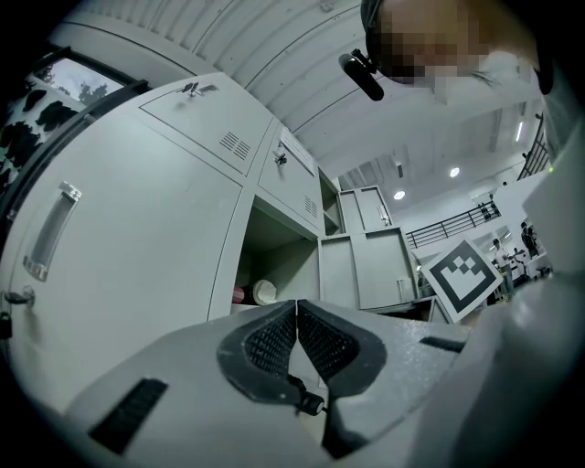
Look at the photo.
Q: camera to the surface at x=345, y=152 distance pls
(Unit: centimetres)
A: 154.4 cm
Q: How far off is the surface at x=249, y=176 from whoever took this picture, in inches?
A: 11.1 in
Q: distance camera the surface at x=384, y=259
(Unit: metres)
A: 0.339 m
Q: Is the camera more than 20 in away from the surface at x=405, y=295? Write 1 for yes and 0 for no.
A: 0
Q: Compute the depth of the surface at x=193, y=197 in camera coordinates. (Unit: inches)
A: 7.0 in
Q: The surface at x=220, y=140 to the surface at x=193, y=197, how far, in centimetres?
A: 16.2 cm
